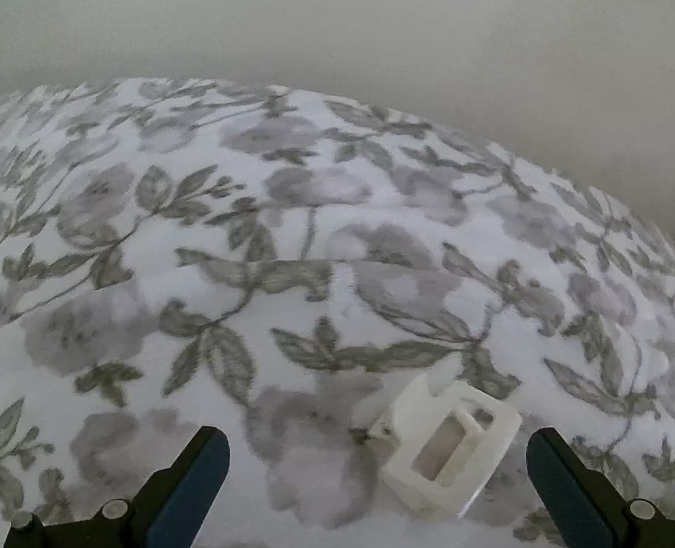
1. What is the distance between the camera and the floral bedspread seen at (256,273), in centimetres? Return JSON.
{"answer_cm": 17.5}
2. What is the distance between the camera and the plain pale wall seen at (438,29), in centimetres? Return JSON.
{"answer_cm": 29.2}
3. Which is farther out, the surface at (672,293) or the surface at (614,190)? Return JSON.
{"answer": "surface at (614,190)"}
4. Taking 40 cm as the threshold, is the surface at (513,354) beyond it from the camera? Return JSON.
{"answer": false}
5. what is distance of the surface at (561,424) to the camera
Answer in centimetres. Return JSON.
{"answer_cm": 15.3}
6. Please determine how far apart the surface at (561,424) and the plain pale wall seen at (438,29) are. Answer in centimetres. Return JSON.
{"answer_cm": 34.1}
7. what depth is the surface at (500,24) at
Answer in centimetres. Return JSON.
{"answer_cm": 27.1}
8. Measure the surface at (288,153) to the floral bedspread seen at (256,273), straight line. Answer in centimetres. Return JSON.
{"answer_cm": 12.4}
